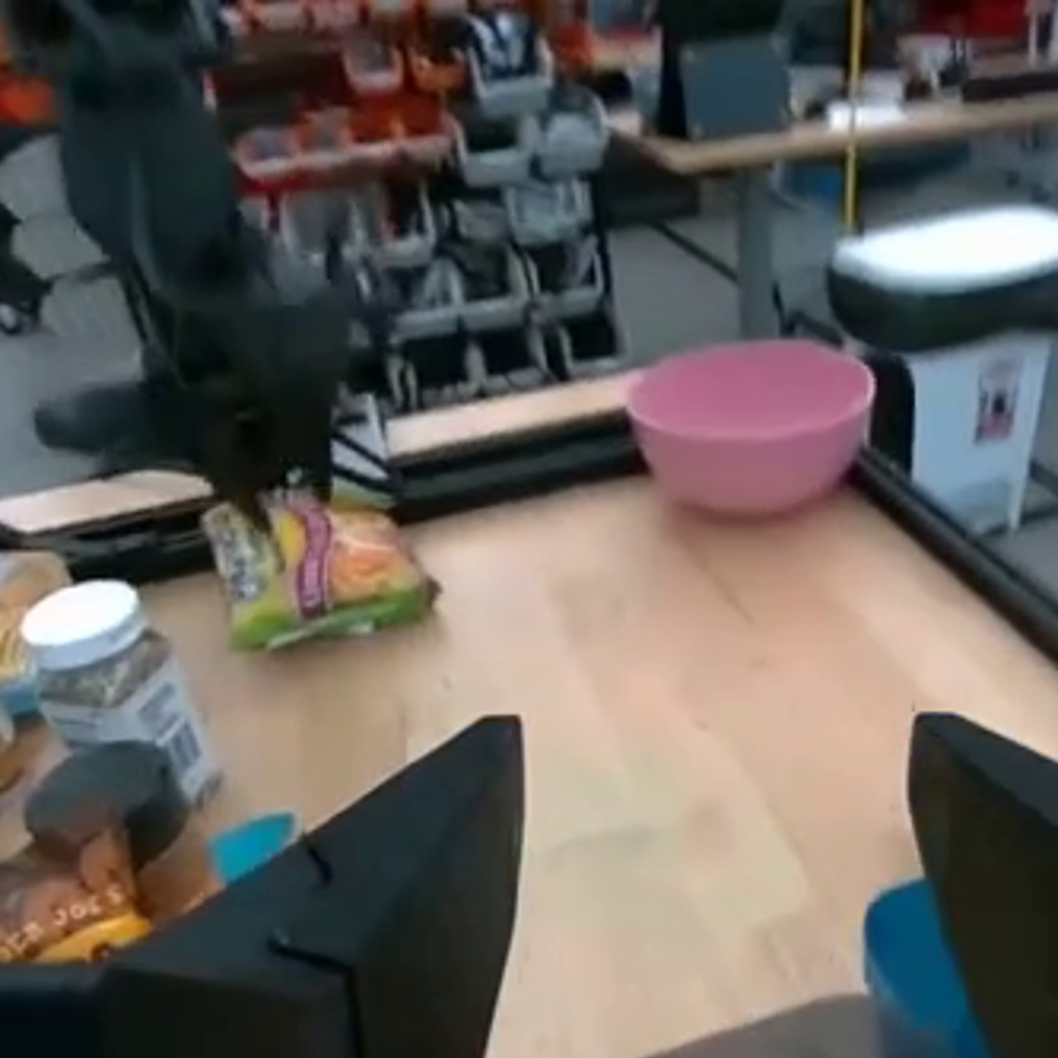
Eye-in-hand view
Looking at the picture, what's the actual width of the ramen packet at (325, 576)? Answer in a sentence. I'd estimate 3.9 inches.
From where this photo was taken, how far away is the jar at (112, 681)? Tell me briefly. Close to 16.0 inches.
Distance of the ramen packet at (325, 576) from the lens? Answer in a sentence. It's 21.7 inches away.
